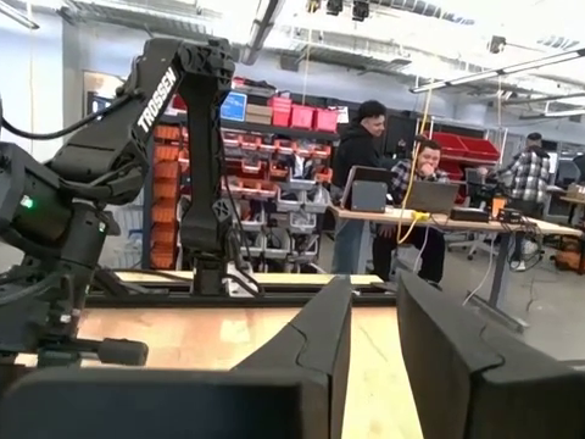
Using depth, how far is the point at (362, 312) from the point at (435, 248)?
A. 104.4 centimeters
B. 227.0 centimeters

B

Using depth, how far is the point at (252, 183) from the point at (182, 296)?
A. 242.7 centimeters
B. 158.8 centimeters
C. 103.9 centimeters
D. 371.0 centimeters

B

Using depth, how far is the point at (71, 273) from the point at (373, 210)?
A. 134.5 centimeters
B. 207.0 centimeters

B

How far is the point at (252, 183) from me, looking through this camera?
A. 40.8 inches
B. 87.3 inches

B

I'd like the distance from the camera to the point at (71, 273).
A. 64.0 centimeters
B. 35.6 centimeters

B

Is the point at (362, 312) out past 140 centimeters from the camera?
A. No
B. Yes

A

